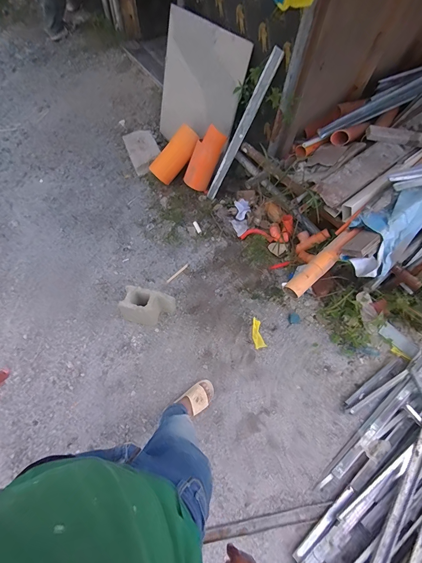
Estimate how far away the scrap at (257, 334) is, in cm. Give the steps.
Endpoints: (253, 317), (261, 348)
Physical size ≈ 17.5 cm
Apparent size = √((261 - 253)² + (348 - 317)²) = 32 px
Focal length ≈ 300 px
Depth = focal length · physical size / apparent size = 300 · 17.5 / 32 = 164.1 cm
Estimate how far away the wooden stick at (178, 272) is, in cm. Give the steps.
Endpoints: (166, 283), (188, 264)
Physical size ≈ 17.2 cm
Apparent size = √((188 - 166)² + (283 - 264)²) = 29 px
Depth = focal length · physical size / apparent size = 300 · 17.2 / 29 = 177.9 cm
